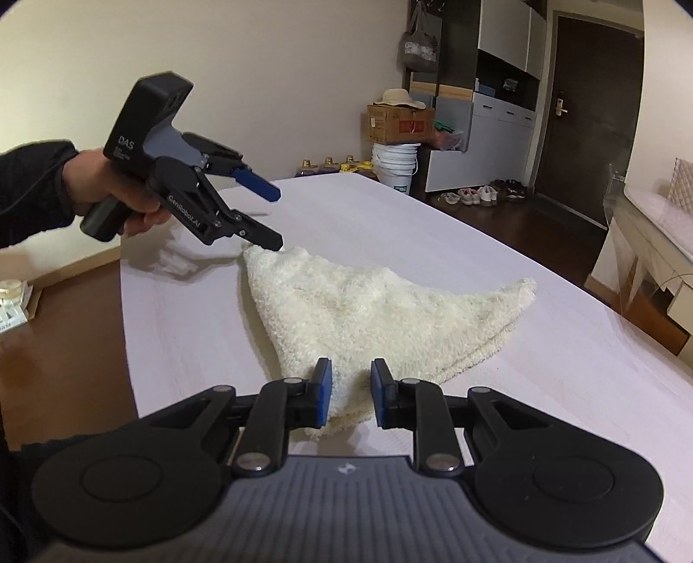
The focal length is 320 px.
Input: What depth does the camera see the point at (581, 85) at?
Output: approximately 200.7 centimetres
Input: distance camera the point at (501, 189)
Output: approximately 252.2 centimetres
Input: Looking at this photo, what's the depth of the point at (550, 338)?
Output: approximately 21.6 centimetres
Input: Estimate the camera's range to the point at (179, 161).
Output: approximately 22.8 centimetres
